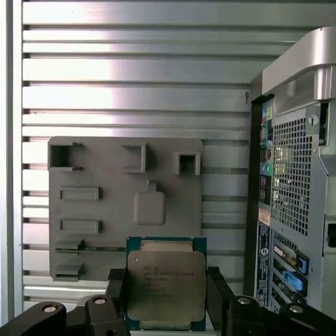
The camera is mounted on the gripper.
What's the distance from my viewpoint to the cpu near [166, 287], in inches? The camera is 5.9 in from the cpu near [166, 287].
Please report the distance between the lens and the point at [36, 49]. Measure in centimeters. 38.5 cm.
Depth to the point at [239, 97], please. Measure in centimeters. Somewhere near 39.7 cm.
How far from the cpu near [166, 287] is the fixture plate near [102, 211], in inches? Straight line: 10.2 in.
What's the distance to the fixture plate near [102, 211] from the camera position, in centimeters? The depth is 39.1 cm.
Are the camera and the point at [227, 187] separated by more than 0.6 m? nope
